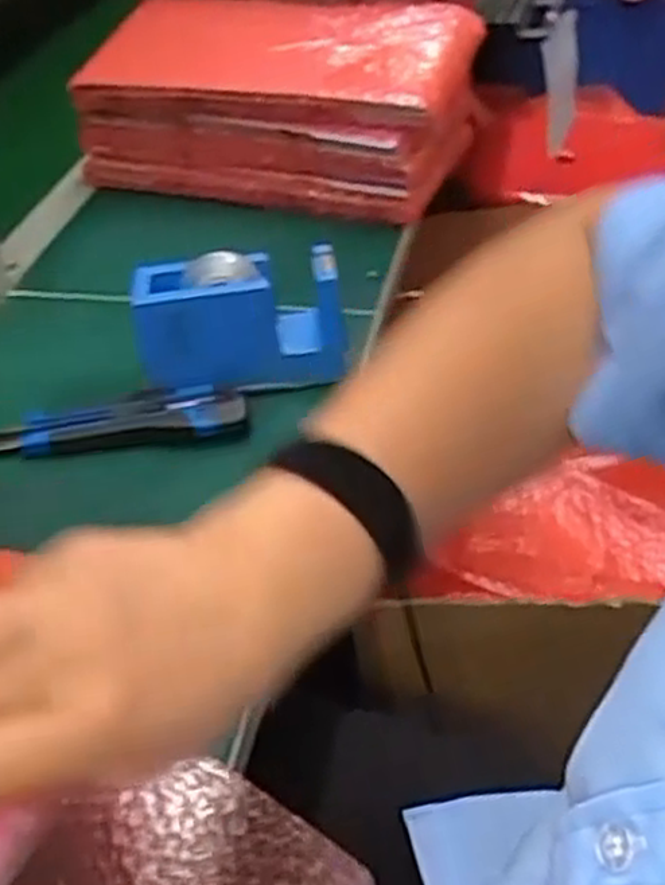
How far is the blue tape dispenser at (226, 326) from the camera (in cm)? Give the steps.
Edges: (131, 314), (344, 314)
Real size ~ 13.8 cm
Apparent size = 344 - 131 = 213 px
Focal length ~ 990 px
Depth = focal length * real size / apparent size = 990 * 13.8 / 213 = 64.1 cm
